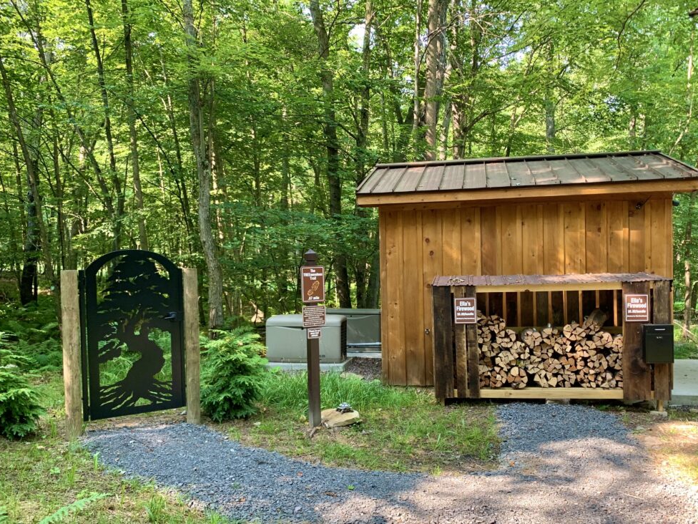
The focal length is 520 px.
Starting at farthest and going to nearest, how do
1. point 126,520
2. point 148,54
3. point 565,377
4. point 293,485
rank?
point 148,54
point 565,377
point 293,485
point 126,520

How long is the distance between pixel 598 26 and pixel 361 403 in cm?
880

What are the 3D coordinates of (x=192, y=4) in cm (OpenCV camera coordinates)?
(-314, -516, 1039)

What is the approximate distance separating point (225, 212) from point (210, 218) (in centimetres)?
209

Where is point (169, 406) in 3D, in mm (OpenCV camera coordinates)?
(-1745, 1410, 5044)

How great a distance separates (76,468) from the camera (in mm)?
3751

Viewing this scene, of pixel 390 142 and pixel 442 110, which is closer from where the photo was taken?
pixel 390 142

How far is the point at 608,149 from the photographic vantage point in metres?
16.0

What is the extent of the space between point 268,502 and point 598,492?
2.14 metres

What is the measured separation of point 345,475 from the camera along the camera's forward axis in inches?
146

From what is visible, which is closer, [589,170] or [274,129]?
[589,170]

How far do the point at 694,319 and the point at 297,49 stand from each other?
53.0 feet

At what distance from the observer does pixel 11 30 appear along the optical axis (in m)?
10.4

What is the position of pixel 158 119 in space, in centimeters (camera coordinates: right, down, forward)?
(-391, -291, 1063)

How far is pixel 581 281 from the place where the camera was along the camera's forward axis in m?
5.51

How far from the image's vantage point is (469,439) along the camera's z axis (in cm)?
476

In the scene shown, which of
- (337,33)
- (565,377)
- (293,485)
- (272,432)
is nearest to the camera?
(293,485)

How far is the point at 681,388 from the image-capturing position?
6107 mm

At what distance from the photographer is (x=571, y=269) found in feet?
20.7

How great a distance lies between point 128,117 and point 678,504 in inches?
423

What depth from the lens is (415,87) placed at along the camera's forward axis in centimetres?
1094

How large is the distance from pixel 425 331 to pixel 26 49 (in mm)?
9922

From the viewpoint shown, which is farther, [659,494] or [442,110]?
[442,110]
